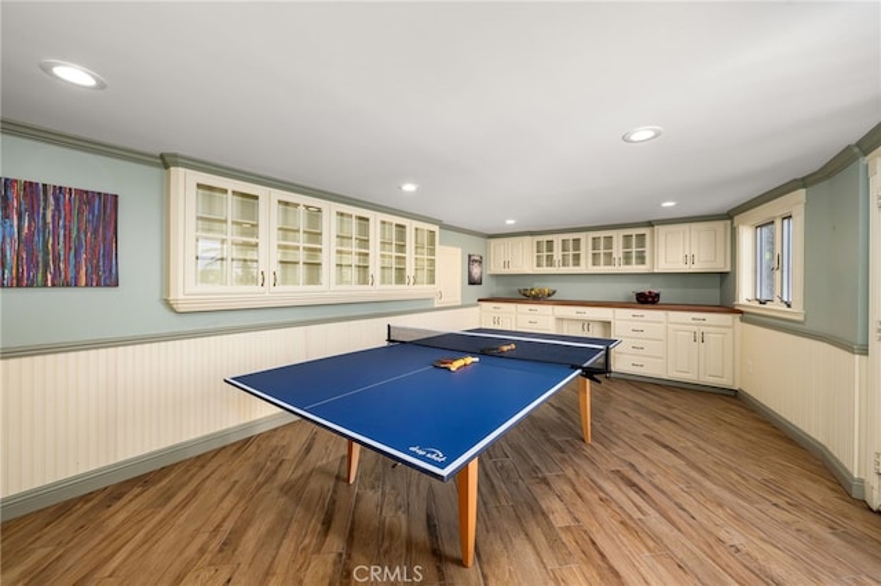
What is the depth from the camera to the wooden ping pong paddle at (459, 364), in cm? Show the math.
Edge pixels: (434, 366), (479, 360)
True span parallel to the image plane ≈ 29.7 cm
Span in pixels = √((479 − 434)² + (366 − 360)²) = 45 px
Focal length ≈ 340 px
Depth = focal length × true span ÷ span in pixels = 340 × 29.7 ÷ 45 = 224.4 cm
